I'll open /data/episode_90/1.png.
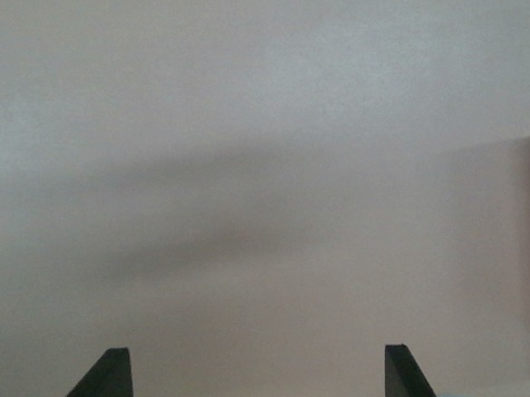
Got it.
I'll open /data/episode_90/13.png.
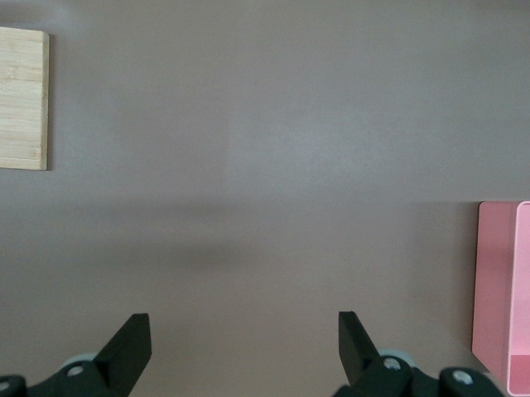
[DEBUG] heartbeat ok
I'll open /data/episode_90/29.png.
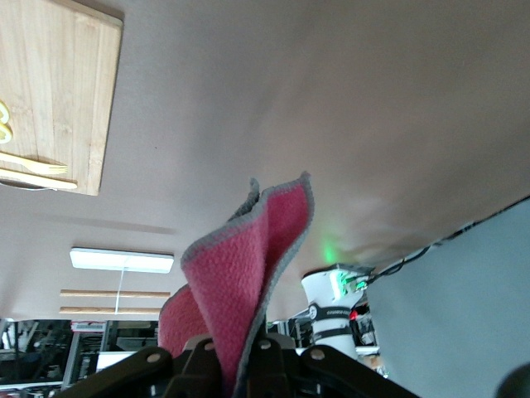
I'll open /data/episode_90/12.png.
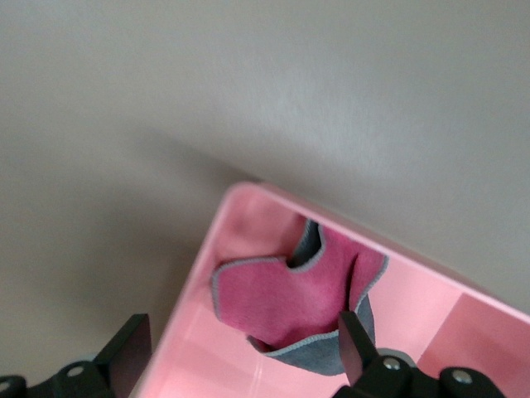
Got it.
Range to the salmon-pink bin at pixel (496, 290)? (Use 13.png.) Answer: 539 millimetres
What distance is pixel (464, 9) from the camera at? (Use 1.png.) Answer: 487 millimetres
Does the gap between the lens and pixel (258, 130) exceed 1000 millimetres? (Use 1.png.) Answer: no
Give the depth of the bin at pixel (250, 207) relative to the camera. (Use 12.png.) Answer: 296 millimetres
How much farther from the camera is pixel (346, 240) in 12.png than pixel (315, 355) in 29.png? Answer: 168 millimetres
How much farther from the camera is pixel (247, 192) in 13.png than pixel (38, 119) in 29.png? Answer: 177 millimetres
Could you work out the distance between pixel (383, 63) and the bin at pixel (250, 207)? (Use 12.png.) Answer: 172 millimetres
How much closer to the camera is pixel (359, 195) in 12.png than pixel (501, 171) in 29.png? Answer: 325 millimetres
